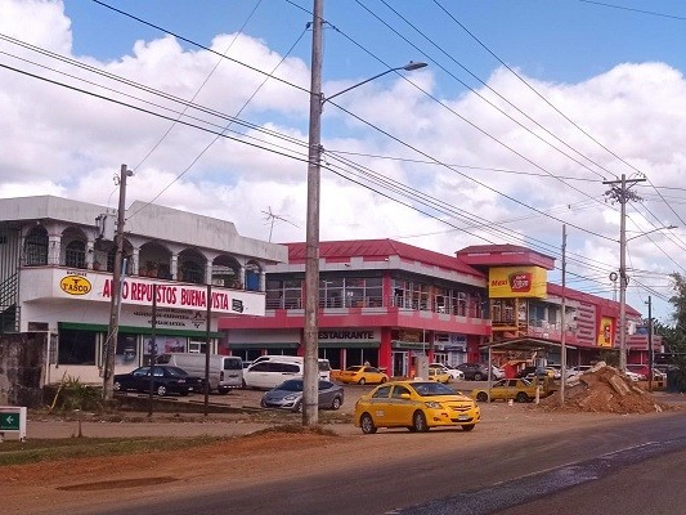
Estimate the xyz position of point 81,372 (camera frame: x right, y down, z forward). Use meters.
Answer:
(-12.22, 5.39, 47.33)

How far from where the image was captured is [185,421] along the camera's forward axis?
3315 cm

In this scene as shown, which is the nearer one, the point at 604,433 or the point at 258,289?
the point at 604,433

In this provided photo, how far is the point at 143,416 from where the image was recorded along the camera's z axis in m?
34.5

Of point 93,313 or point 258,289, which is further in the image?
point 258,289

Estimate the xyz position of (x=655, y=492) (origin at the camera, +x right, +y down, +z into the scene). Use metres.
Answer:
(4.45, 3.34, 14.52)

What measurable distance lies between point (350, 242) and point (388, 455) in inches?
2092

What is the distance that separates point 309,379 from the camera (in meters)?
25.8

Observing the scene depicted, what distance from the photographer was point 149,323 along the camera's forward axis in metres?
52.2

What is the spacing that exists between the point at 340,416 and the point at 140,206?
1876cm

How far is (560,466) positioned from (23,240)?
34065 mm

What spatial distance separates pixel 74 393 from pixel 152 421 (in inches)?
243

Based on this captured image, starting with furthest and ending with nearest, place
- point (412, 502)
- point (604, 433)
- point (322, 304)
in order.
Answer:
point (322, 304), point (604, 433), point (412, 502)

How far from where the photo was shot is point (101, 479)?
17.1 metres

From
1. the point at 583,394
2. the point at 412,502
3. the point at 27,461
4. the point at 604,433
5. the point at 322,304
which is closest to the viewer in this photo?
the point at 412,502

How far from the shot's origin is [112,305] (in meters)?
38.8

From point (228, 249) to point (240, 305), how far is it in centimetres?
330

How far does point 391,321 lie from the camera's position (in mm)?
69869

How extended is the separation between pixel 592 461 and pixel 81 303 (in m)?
33.2

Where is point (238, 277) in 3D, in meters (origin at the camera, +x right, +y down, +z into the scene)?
(-5.95, 1.14, 57.89)

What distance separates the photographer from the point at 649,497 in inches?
551

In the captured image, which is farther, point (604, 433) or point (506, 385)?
point (506, 385)

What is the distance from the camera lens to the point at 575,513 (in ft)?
41.2
